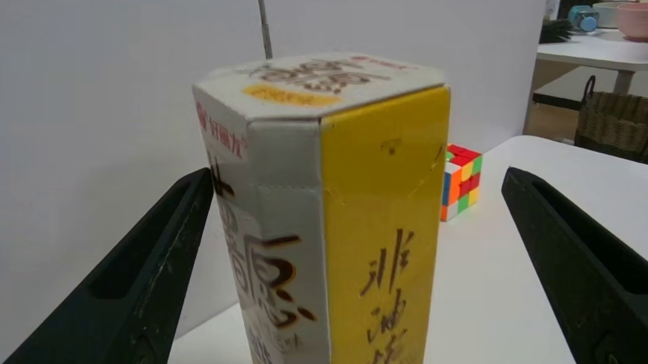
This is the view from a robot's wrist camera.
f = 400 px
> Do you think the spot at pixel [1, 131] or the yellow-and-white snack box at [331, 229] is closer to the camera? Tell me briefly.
The yellow-and-white snack box at [331, 229] is the nearer one.
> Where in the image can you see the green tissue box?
I'd need a view that shows the green tissue box, and this one doesn't.
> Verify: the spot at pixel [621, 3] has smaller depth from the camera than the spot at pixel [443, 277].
No
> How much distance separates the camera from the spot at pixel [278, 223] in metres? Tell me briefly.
0.094 metres, roughly.
